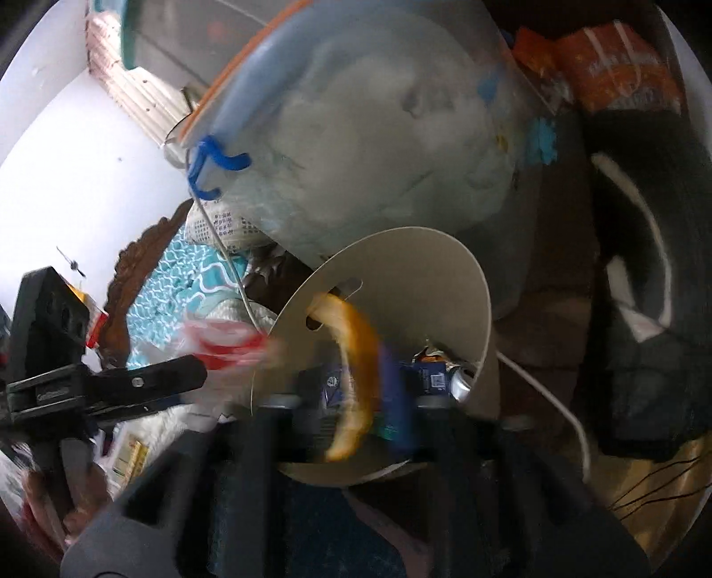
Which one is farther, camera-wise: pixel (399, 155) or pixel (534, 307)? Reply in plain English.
It's pixel (534, 307).

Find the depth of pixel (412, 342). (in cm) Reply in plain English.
It's roughly 31.1 cm from the lens.

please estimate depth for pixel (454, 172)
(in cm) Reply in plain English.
I'd estimate 18.8 cm.

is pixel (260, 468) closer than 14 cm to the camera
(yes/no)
yes

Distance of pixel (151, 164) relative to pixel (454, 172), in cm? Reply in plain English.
Looks like 270.4 cm.

